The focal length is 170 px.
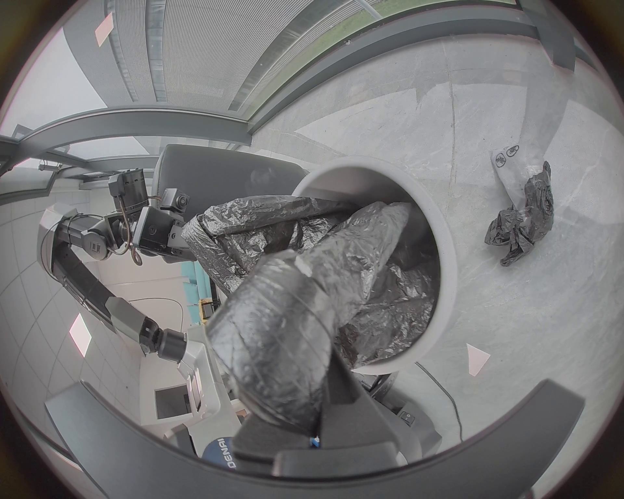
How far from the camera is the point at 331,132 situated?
1.433 ft

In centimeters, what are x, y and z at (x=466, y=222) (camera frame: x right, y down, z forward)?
(26.5, -4.8, 22.2)

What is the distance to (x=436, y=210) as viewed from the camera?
0.092 meters

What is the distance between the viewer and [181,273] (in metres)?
3.388

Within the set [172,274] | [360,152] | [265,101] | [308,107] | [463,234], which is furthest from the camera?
[172,274]

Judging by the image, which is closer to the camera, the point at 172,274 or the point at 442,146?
the point at 442,146

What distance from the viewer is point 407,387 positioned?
12.21 inches

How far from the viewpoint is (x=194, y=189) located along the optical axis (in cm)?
29.1

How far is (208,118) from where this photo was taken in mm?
761

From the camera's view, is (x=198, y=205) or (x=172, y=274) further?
(x=172, y=274)

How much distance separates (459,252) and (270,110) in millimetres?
918

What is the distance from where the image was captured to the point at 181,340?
32.9cm

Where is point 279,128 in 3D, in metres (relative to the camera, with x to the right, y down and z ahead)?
(-0.156, -0.567, 0.671)

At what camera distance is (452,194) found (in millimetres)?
234

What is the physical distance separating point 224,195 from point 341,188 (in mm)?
269

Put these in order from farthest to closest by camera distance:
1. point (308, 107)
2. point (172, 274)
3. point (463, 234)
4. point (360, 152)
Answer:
1. point (172, 274)
2. point (308, 107)
3. point (360, 152)
4. point (463, 234)

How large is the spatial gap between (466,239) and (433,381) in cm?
32.2

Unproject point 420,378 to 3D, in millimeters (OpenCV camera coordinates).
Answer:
(256, 304, 289)

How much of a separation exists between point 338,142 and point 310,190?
13.24 inches

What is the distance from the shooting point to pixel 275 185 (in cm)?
40.0

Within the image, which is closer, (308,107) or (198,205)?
(198,205)

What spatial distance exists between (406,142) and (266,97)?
75.9cm

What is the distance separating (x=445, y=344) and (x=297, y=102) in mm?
907
